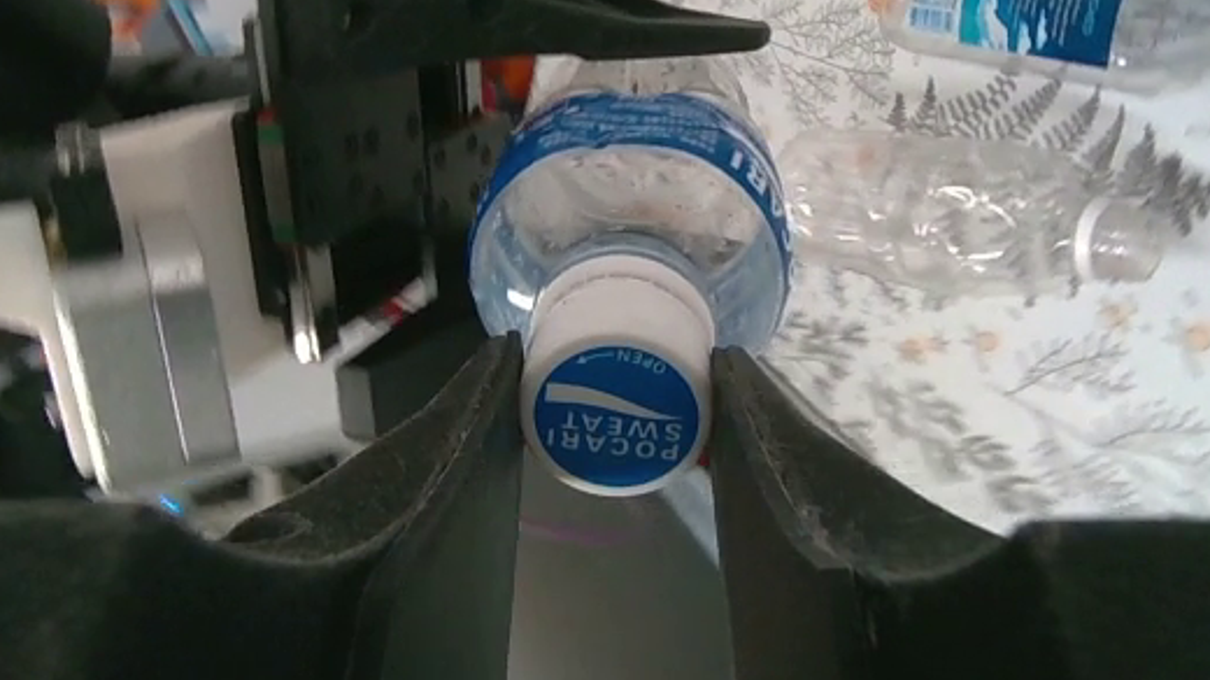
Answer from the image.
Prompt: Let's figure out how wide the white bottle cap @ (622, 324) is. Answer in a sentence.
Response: I'd put it at 2.7 centimetres.

